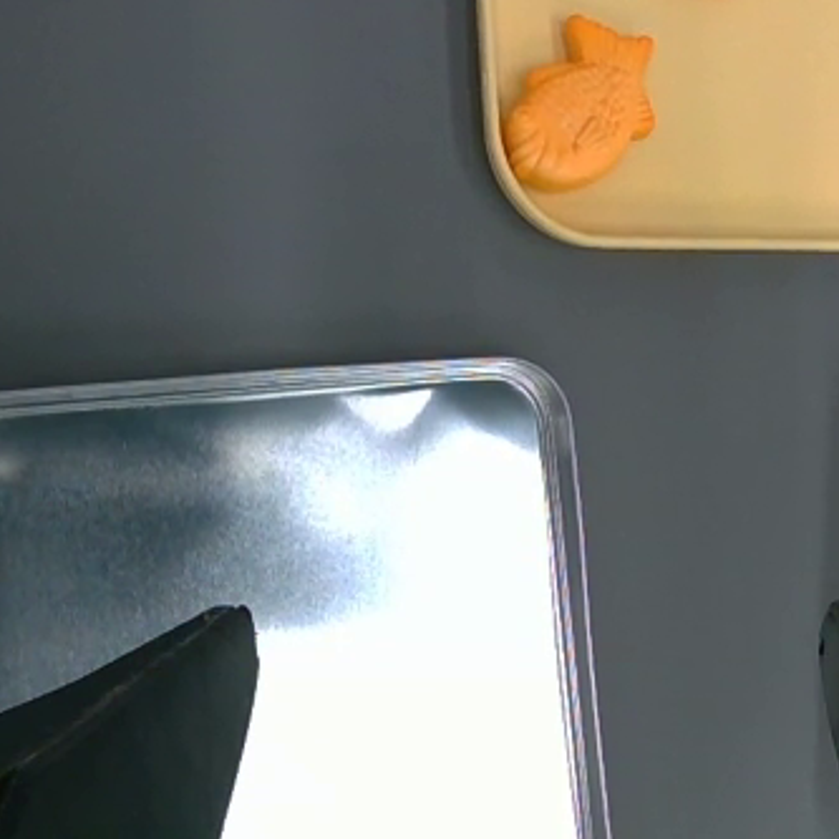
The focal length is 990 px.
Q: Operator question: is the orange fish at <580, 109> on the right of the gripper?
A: Yes
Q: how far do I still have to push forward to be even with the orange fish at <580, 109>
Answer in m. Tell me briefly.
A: Approximately 0.193 metres.
